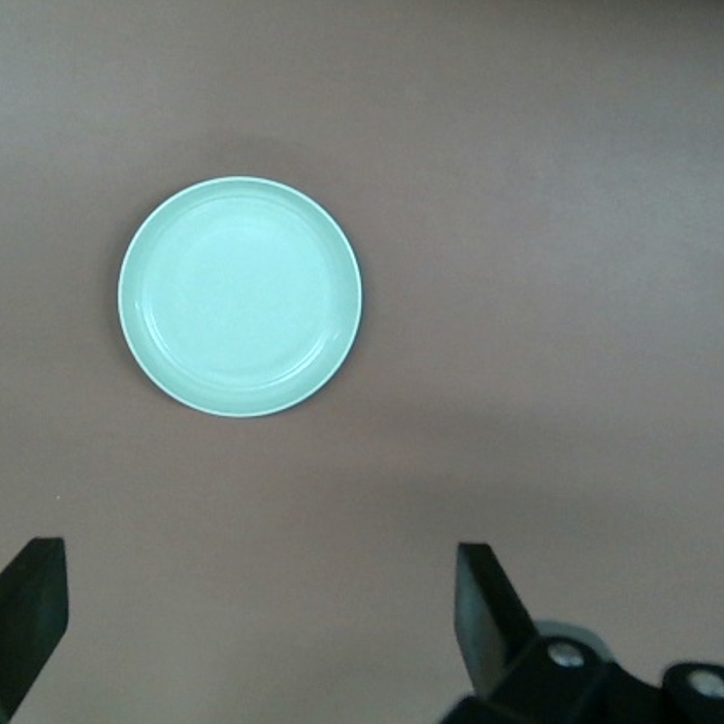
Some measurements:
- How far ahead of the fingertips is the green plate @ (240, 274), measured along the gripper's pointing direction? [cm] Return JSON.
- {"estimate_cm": 40.7}
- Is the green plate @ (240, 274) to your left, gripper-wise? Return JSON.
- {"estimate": true}
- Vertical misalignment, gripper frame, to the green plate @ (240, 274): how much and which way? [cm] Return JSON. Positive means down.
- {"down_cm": -4.8}
